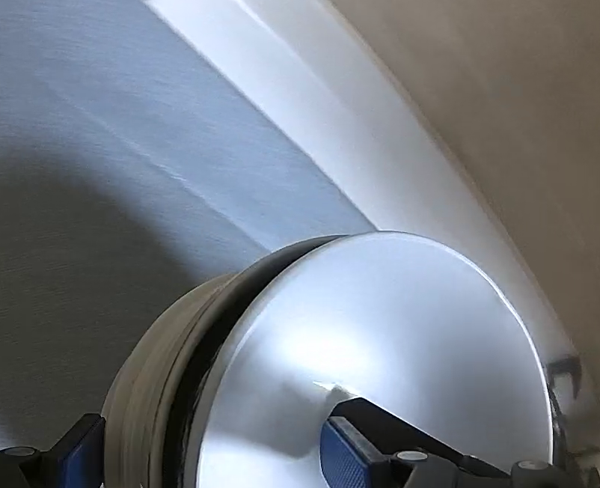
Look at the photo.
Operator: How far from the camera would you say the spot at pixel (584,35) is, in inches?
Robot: It's about 16.3 in away.
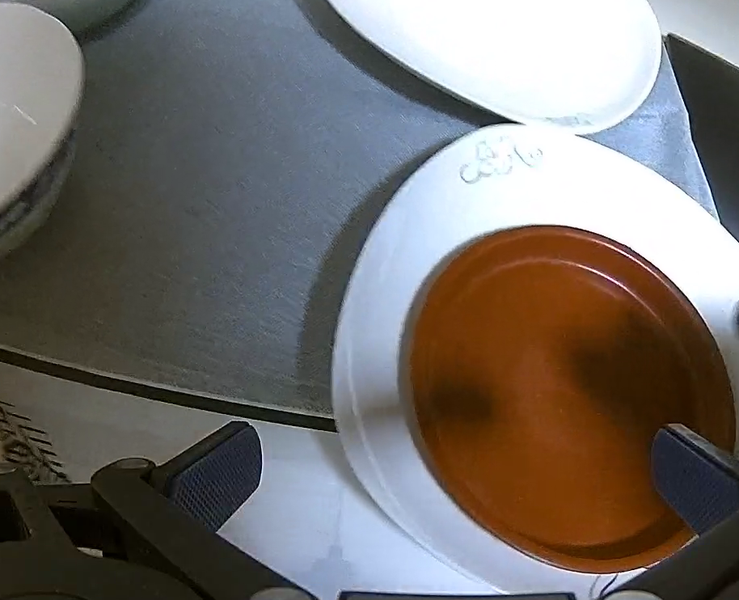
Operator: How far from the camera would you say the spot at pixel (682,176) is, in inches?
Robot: It's about 11.9 in away.
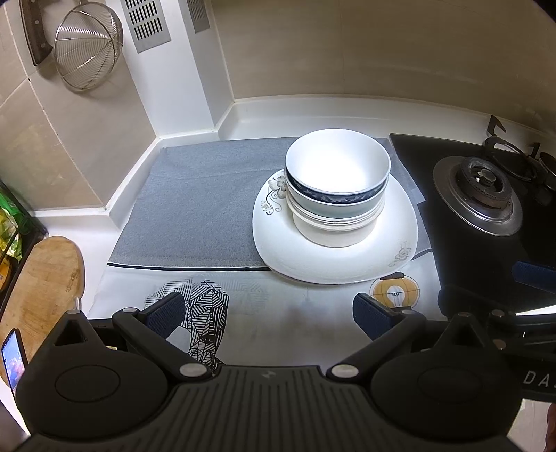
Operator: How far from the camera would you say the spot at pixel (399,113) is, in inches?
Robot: It's about 20.0 in away.
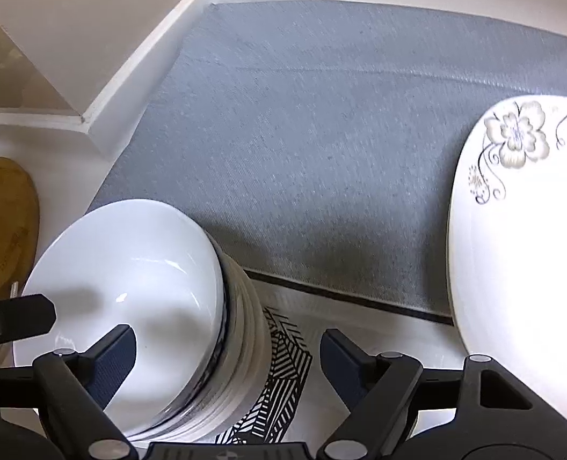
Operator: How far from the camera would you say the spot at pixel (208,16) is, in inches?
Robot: It's about 15.4 in away.
